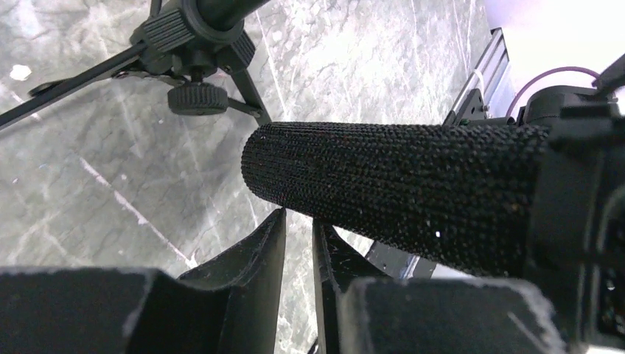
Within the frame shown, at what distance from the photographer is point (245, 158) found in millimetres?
159

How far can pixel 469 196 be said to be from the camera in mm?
76

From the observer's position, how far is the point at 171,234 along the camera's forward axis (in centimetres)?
18.3

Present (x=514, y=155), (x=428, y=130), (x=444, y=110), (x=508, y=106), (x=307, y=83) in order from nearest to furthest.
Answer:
(x=514, y=155)
(x=428, y=130)
(x=307, y=83)
(x=444, y=110)
(x=508, y=106)

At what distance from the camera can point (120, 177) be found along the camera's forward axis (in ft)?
0.542

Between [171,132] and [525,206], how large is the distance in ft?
0.573

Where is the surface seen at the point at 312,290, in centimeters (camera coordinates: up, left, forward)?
(-9.1, -0.1, 26.1)

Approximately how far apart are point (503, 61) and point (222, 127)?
1.955 feet

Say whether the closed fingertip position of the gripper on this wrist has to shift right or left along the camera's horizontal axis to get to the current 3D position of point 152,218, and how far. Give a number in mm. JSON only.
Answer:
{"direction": "left", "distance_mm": 82}

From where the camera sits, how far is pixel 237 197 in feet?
0.698

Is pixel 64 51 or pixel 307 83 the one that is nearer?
pixel 64 51

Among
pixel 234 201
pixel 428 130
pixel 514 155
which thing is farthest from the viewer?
pixel 234 201

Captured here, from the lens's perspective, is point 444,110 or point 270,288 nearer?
point 270,288

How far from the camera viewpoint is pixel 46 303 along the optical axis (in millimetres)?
32

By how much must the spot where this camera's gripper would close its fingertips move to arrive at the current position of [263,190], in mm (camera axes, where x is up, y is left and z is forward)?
(12, 17, 1)

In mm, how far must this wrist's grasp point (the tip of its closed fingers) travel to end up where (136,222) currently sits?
91

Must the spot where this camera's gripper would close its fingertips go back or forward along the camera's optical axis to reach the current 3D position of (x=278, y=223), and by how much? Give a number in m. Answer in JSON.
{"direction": "back", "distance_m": 0.025}

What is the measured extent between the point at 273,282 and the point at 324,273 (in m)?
0.034

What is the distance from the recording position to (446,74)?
42.8 cm

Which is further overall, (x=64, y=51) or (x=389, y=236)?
(x=64, y=51)

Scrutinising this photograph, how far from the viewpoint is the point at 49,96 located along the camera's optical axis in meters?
0.112

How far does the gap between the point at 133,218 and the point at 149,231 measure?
11 millimetres

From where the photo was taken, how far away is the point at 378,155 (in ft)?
0.326

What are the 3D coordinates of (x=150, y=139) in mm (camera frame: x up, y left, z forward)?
(22, 89, 175)

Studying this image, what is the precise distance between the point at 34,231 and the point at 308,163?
129mm

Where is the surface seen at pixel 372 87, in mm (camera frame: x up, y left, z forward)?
(90, -60, 314)

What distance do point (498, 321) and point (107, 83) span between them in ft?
0.621
